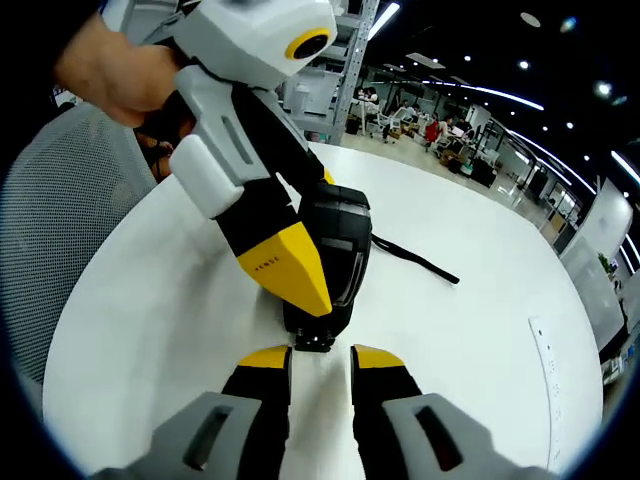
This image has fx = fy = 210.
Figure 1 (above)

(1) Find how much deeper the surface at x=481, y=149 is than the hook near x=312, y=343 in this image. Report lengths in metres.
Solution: 3.49 meters.
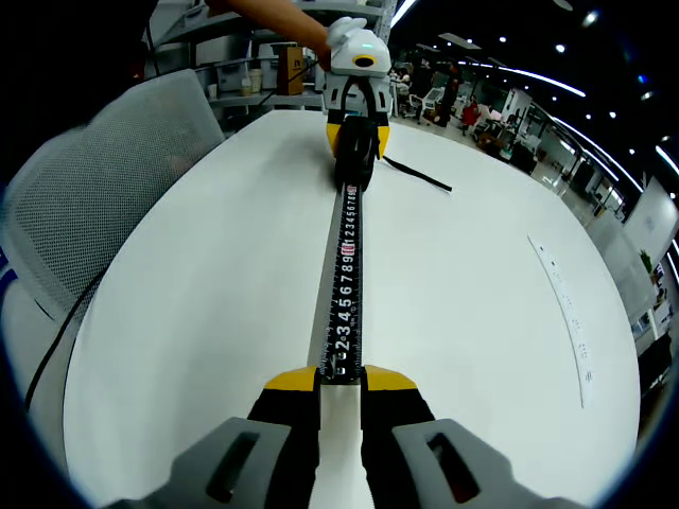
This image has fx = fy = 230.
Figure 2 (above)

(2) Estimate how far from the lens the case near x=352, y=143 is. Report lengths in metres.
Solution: 0.23 meters.
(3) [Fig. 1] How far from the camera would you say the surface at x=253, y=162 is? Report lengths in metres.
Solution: 0.07 meters.
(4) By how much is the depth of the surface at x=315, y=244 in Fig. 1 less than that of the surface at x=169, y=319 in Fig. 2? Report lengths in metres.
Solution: 0.03 meters.
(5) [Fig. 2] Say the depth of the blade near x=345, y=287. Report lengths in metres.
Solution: 0.16 meters.
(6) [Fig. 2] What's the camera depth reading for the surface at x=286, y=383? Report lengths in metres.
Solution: 0.08 meters.
